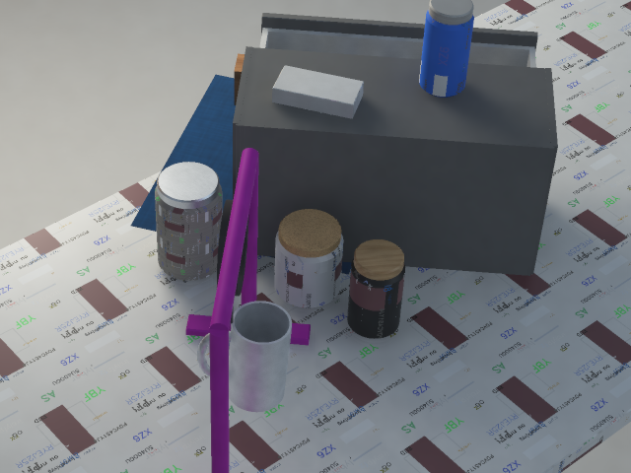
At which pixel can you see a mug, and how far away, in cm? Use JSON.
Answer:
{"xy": [255, 360], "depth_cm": 166.2}

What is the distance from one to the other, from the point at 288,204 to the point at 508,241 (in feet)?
0.983

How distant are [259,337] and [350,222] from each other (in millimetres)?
315

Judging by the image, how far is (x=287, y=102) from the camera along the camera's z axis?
192.3cm

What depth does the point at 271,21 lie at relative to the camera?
82.46 inches

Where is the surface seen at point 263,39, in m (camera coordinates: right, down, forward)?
(-0.072, -0.275, 2.081)

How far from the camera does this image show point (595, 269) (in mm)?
2051

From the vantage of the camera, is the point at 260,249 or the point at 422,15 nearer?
the point at 260,249

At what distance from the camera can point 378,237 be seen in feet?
6.587

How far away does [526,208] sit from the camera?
195.4 centimetres

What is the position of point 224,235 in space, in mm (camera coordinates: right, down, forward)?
(-104, -2, 1691)

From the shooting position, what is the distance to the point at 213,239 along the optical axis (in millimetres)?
1966

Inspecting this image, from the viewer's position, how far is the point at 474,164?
1.909 meters

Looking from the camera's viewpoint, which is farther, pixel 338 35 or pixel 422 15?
pixel 422 15

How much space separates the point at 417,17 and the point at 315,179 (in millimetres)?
2093

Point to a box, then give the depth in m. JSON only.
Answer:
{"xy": [317, 92], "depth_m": 1.911}

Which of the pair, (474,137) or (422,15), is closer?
(474,137)

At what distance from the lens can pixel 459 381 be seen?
1.889 meters

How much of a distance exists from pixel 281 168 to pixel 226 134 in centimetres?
32.0
